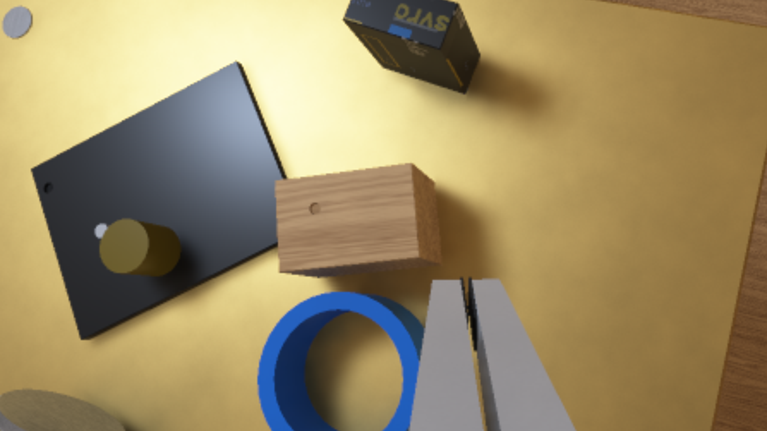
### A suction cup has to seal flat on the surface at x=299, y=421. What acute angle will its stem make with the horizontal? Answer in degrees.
~1 deg

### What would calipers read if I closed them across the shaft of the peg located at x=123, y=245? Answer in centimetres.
~3.4 cm

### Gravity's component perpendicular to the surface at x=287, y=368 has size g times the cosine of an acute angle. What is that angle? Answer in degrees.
~90 deg

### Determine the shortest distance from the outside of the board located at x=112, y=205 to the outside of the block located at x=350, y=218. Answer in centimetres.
~0.5 cm

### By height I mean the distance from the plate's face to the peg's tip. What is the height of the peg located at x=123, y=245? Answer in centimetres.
~3.9 cm

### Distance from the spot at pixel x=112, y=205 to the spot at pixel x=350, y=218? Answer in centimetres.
~20.0 cm

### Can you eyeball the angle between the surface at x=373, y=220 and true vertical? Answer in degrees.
~90 deg

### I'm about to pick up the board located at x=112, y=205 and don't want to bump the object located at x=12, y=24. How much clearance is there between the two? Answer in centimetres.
~10.7 cm

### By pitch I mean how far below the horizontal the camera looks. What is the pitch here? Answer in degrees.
~73 deg

